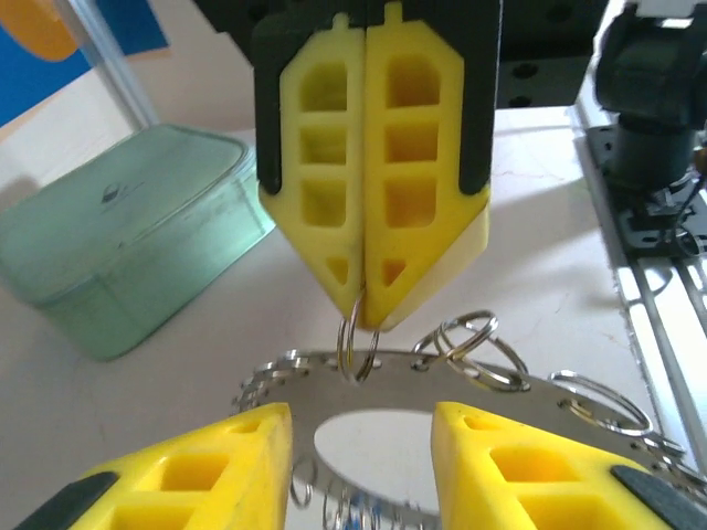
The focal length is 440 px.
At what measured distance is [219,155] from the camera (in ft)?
1.494

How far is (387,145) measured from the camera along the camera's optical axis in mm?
88

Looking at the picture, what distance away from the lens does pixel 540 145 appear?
48.8 cm

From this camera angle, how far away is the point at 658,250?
1.114ft

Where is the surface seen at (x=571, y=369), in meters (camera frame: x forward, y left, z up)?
(0.292, -0.147, -0.071)

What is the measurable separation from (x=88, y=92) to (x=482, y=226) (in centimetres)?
86.2

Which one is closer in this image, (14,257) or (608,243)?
(608,243)

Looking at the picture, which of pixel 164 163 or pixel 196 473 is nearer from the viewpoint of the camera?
pixel 196 473

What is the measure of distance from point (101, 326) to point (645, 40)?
1.582 ft

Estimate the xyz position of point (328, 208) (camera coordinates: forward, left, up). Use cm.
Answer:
(9.7, 0.6, 1.3)

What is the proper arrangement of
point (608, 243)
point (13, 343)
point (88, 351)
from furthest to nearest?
point (13, 343) → point (88, 351) → point (608, 243)

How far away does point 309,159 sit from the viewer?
0.095 metres

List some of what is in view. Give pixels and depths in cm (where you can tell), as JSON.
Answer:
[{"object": "ring", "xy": [360, 345]}, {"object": "flat metal hoop", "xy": [486, 387]}, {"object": "pale green case", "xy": [120, 255], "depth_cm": 36.7}]

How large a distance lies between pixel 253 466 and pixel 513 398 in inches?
3.24

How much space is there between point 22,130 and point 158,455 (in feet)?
2.488

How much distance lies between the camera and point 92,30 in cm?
71.8

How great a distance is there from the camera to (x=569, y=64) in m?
0.116

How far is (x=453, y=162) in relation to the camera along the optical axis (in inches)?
3.31
